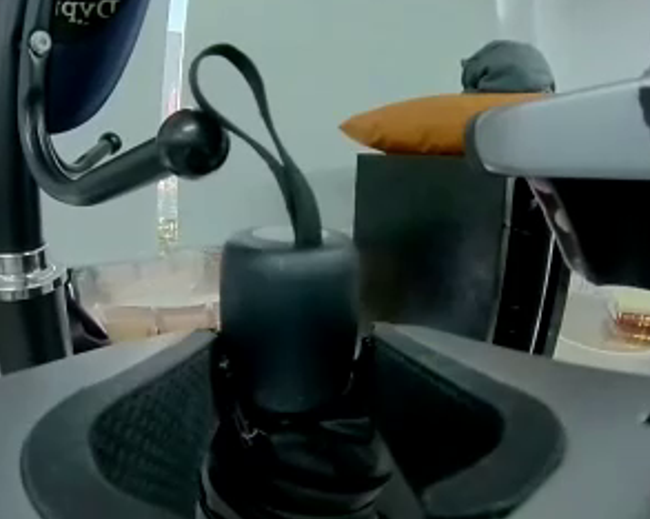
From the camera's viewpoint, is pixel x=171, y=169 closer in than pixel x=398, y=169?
Yes.
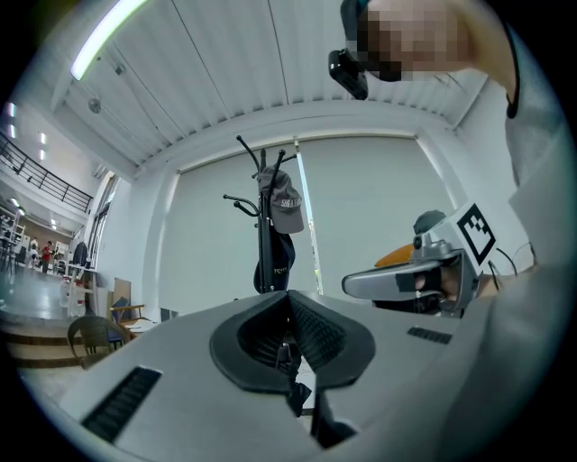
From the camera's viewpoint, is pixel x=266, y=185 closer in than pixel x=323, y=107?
Yes.
